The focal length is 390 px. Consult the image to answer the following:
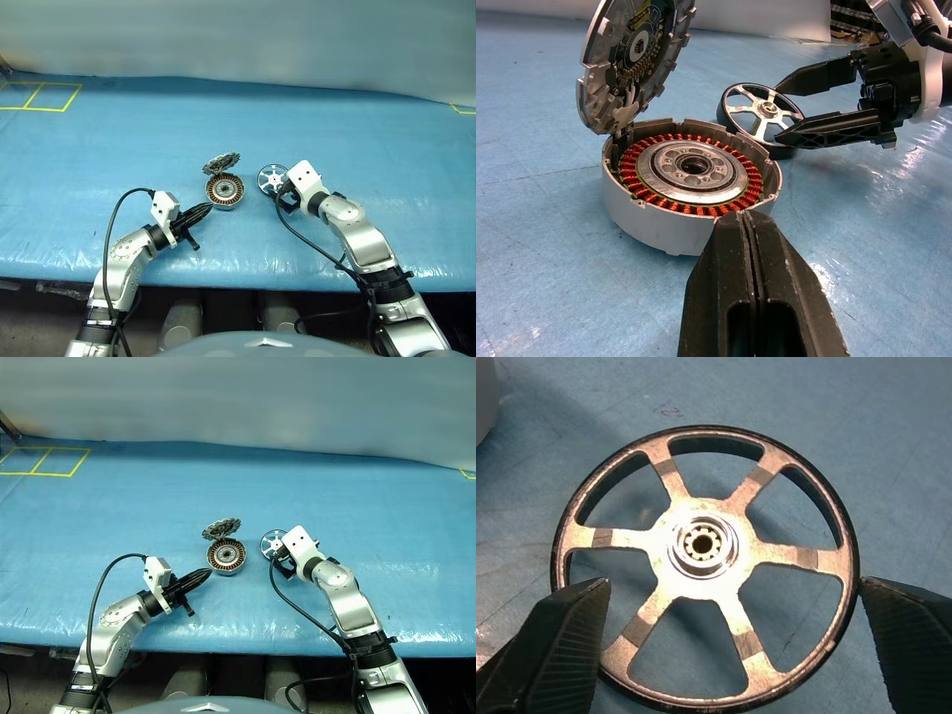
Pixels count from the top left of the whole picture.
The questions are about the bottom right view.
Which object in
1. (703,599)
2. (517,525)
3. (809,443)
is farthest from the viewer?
(809,443)

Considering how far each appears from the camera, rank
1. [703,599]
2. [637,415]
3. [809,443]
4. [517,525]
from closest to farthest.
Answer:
1. [703,599]
2. [517,525]
3. [637,415]
4. [809,443]

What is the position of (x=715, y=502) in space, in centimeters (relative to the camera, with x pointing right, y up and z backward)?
(0.0, 0.9, -10.6)

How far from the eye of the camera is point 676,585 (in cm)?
9.8

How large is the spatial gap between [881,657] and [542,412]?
14.4 centimetres

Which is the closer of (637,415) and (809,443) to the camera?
(637,415)

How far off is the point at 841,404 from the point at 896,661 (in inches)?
6.33

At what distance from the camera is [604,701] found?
0.105m

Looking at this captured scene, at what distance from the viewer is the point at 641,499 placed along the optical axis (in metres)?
0.143

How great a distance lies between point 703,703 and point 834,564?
0.157ft

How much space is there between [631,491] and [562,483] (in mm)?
25

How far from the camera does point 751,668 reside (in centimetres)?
9.0

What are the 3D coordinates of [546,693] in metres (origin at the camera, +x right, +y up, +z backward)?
(-0.027, -0.026, -0.061)

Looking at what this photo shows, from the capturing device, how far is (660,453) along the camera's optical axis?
111mm

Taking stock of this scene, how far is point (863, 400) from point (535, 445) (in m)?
0.172

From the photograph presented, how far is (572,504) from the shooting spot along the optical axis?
10.4 centimetres

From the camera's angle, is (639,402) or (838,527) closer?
(838,527)

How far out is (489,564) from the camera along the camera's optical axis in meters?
0.115

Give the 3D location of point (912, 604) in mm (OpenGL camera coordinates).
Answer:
(40, -14, -81)

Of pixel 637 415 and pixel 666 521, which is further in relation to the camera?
pixel 637 415

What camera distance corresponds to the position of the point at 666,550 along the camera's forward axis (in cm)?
10.2

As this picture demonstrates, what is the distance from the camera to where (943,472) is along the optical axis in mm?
206

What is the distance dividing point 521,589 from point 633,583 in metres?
0.034
